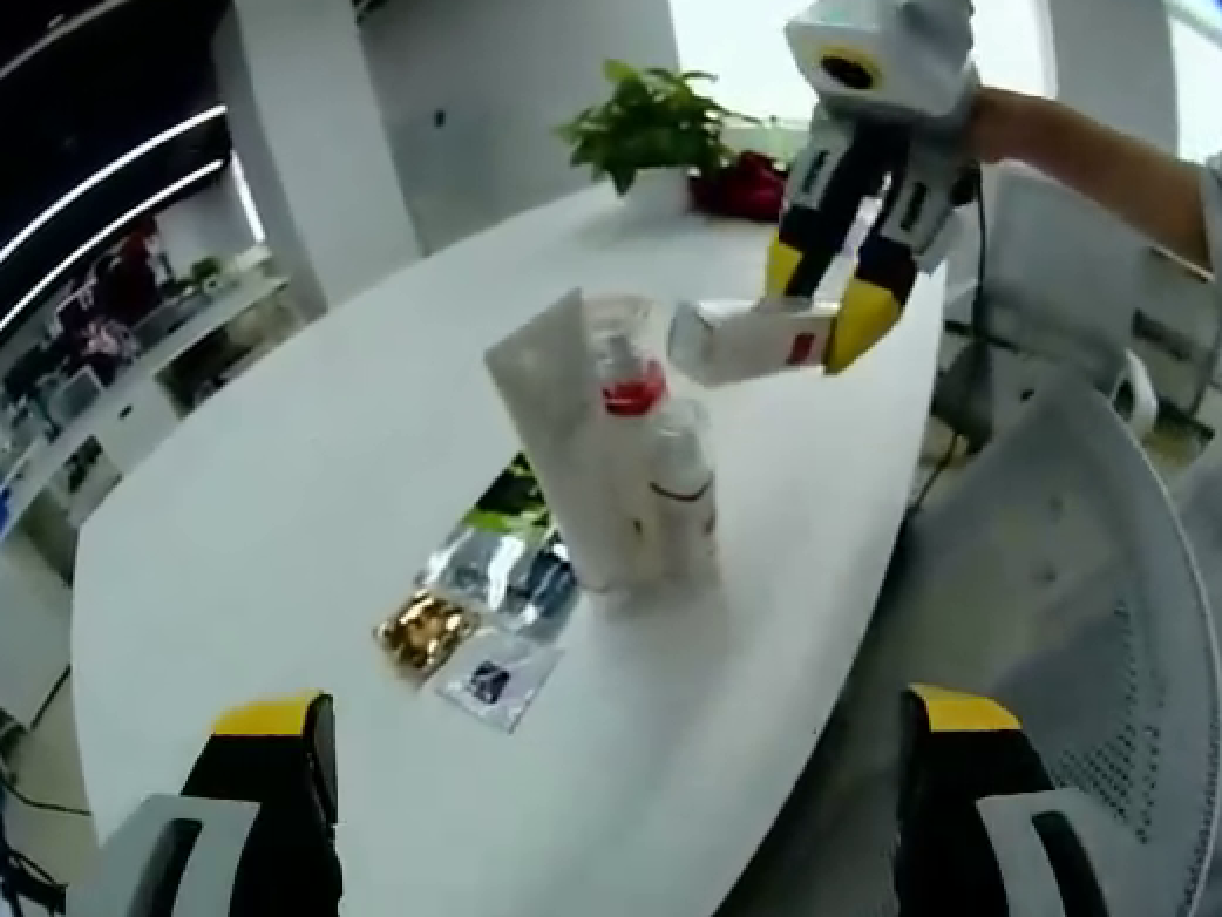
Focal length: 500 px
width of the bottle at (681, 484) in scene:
3.2 cm.
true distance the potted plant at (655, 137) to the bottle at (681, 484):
82.5 cm.
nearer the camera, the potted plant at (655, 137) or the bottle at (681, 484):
The bottle.
